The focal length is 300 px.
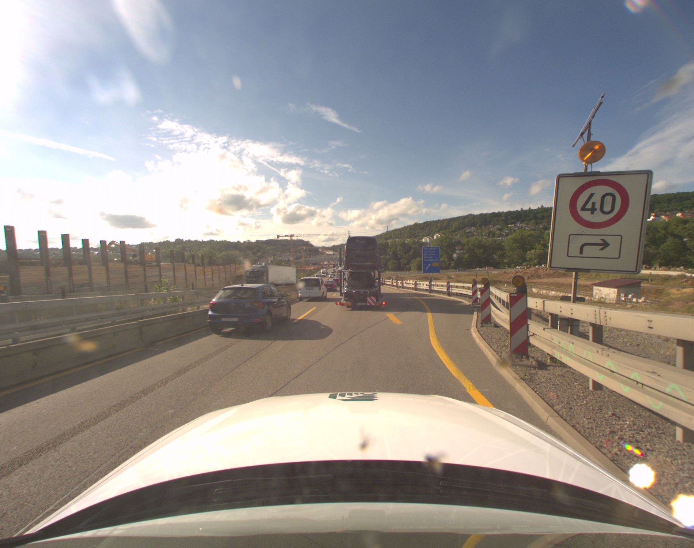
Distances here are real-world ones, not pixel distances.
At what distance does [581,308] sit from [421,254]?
17.7 metres

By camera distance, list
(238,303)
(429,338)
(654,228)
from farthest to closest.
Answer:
(238,303), (429,338), (654,228)

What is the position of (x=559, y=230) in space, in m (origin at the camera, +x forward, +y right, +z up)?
(5.07, 3.63, 0.73)

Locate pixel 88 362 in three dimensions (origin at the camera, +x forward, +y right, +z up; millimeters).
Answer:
(5604, -4881, -1659)

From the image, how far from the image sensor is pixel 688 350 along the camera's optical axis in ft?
8.43

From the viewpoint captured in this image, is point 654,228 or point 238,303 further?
point 238,303

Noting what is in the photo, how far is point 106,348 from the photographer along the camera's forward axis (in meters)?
6.06

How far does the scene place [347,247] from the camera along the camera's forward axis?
608 inches

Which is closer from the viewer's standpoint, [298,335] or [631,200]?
[631,200]

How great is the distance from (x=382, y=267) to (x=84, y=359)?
12.7 meters

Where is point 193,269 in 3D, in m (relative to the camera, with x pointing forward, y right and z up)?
(46.89, -24.24, 0.64)

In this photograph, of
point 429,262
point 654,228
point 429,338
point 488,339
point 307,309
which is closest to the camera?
point 654,228

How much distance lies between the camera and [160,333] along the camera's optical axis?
7.62m

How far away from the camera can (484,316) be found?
9172mm

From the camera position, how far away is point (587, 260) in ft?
16.3

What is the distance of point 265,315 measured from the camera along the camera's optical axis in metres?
8.39

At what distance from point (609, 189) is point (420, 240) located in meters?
29.3

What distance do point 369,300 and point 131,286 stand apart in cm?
3080

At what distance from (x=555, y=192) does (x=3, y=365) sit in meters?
9.07

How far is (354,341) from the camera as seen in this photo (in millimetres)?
7130

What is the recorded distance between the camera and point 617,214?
4801 millimetres

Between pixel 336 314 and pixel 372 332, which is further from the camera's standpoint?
pixel 336 314

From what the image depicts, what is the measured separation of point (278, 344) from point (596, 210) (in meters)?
6.62
